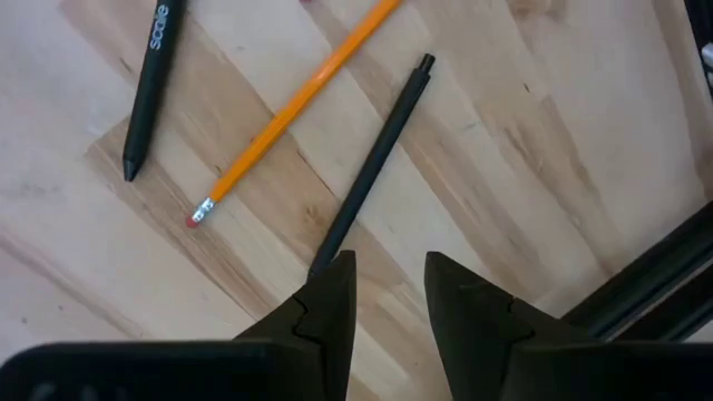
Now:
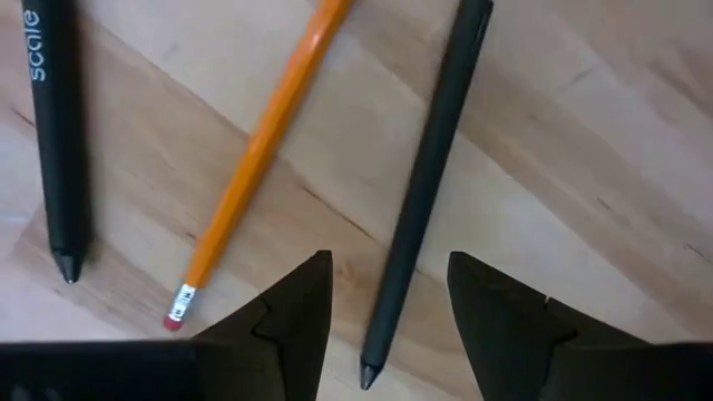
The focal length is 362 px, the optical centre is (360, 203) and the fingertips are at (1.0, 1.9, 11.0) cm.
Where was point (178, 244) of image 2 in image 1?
[208, 172]
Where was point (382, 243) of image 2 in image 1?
[338, 198]
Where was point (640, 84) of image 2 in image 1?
[497, 139]
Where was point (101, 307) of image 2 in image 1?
[139, 205]
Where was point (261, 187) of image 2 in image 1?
[271, 147]
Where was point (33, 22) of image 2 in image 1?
[164, 13]
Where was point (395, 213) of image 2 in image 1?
[349, 182]
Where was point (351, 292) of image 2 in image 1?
[313, 226]
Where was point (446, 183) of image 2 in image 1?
[383, 171]
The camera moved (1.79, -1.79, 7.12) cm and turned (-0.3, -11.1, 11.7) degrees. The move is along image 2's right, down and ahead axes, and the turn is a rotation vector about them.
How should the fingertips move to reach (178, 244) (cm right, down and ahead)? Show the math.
In image 1: (208, 172)
Lens distortion: small
Corrected for the turn = (208, 172) rotated by (0.3, 11.1, -11.7) degrees = (282, 195)
Disparity in x = 282 - 178 = 104 px
Pixels from centre = 282 - 360 = -78 px
Depth = (focal length × move right - pixels from centre × move ahead) / disparity = (362 × 1.79 - (-78) × 7.12) / 104 = (647.98 - (-555.36)) / 104 = 1203.34 / 104 = 11.6 cm
Right of the camera = (x - centre x) × depth / focal length = (178 - 360) × 11.6 / 362 = -5.8 cm
Down from the camera = (y - centre y) × depth / focal length = (244 - 203) × 11.6 / 362 = 1.3 cm
Offset = (right, down, depth) - fingertips = (-5.8, 1.3, 11.6) - (1.0, 1.9, 11.0) = (-6.8, -0.6, 0.6) cm
Between the fingers? no
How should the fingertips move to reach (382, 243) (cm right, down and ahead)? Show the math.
In image 1: (338, 198)
Lens distortion: small
Corrected for the turn = (338, 198) rotated by (0.3, 11.1, -11.7) degrees = (407, 193)
Disparity in y = 193 - 243 = -50 px
Pixels from centre = 193 - 203 = -10 px
Depth = (focal length × move down - pixels from centre × move ahead) / disparity = (362 × (-1.79) - (-10) × 7.12) / (-50) = (-647.98 - (-71.2)) / (-50) = -576.78 / (-50) = 11.5 cm
Right of the camera = (x - centre x) × depth / focal length = (382 - 360) × 11.5 / 362 = 0.7 cm
Down from the camera = (y - centre y) × depth / focal length = (243 - 203) × 11.5 / 362 = 1.3 cm
Offset = (right, down, depth) - fingertips = (0.7, 1.3, 11.5) - (1.0, 1.9, 11.0) = (-0.3, -0.6, 0.5) cm
Between the fingers? maybe
